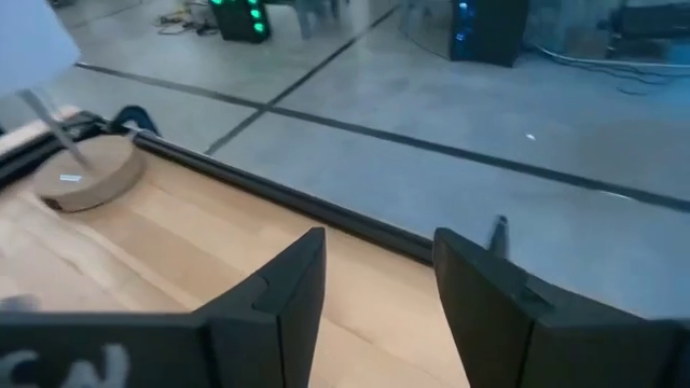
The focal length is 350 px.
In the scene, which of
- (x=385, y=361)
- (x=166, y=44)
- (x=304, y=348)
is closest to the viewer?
(x=304, y=348)

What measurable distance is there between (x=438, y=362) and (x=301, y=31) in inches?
157.00

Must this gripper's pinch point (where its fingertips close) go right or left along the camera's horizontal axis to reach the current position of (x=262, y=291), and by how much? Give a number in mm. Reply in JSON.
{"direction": "left", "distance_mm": 26}

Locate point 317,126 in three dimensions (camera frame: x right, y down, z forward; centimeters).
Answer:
(-19.0, -44.8, 238.2)

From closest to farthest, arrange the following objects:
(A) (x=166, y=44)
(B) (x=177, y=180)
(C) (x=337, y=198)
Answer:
(B) (x=177, y=180) → (C) (x=337, y=198) → (A) (x=166, y=44)

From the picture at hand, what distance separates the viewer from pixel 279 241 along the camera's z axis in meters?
0.442

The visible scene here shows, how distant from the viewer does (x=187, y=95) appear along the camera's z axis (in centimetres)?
295.3

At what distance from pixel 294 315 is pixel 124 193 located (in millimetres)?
582

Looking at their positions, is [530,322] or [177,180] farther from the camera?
[177,180]

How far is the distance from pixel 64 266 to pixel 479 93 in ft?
8.390

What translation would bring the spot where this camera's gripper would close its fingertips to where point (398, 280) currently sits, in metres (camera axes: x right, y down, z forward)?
(0.047, 0.078, 0.276)

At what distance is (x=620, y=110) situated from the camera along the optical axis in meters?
2.161

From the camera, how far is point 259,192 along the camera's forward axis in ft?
1.656

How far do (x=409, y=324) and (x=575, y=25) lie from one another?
3.470m

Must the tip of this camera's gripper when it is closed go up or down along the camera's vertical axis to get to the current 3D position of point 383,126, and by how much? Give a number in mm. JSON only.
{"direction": "up", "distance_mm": 451}

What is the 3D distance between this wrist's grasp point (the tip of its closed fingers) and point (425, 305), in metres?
0.279

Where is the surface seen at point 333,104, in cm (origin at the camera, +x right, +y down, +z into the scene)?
(-8.8, -65.6, 259.6)

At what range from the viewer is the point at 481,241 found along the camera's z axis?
5.046ft

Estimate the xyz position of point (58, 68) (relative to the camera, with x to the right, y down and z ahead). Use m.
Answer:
(-0.348, -0.151, 0.421)

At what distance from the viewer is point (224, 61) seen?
11.174ft

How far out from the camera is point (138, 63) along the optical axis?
11.792 ft

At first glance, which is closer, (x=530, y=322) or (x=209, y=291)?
(x=530, y=322)

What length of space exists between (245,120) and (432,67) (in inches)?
61.12

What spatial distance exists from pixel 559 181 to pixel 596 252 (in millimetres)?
448

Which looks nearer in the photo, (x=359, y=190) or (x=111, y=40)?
(x=359, y=190)

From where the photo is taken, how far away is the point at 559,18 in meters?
2.752

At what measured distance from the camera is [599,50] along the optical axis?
107.04 inches
